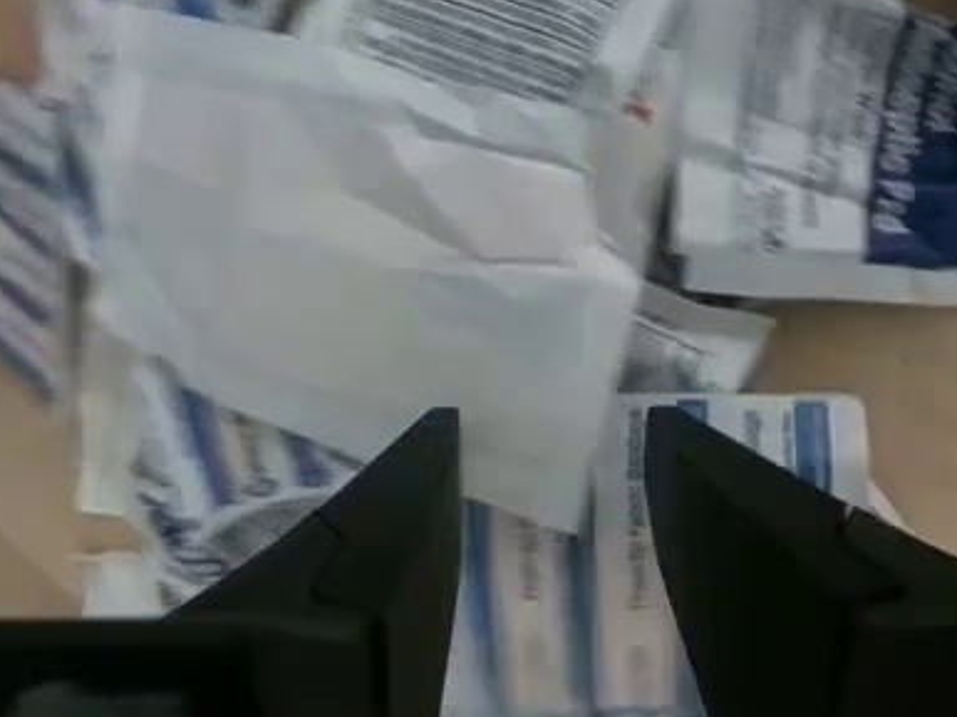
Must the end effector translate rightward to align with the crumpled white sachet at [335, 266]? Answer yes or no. no
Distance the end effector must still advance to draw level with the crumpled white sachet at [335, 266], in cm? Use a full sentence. Ignoring sideways offset, the crumpled white sachet at [335, 266] is ahead of the fingertips along the tool axis by 2.4cm.
